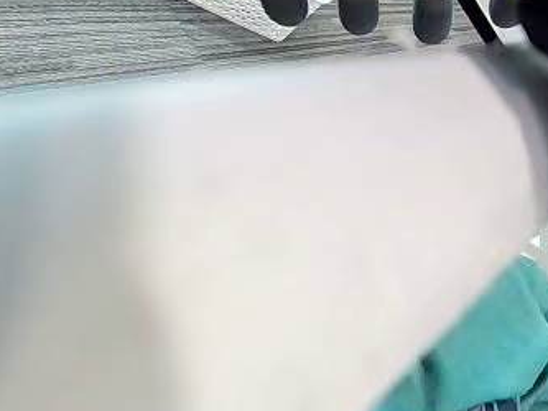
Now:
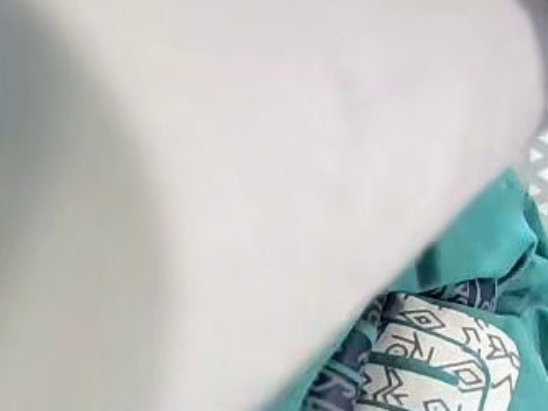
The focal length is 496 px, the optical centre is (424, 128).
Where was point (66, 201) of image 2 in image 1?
out of view
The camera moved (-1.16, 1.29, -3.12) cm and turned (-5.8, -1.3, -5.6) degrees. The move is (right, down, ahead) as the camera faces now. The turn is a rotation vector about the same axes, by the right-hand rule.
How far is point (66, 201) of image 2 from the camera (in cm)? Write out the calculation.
Same point in image 1: out of view, so can't triangulate
Estimated depth ≈ 3.2 cm
